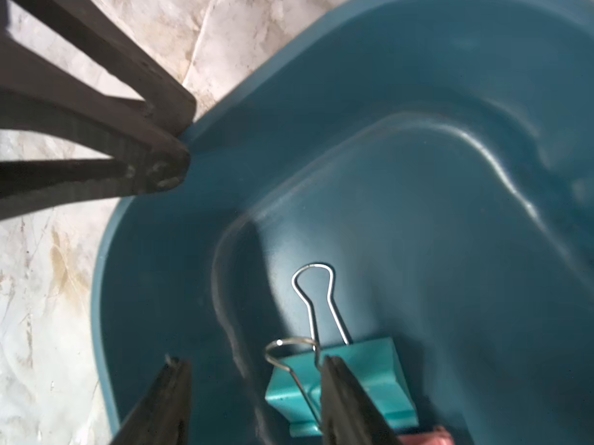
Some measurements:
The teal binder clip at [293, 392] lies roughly 1.5 inches from the fingertips.
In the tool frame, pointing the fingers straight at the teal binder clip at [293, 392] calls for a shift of 0.5 inches to the right and 1.3 inches down.
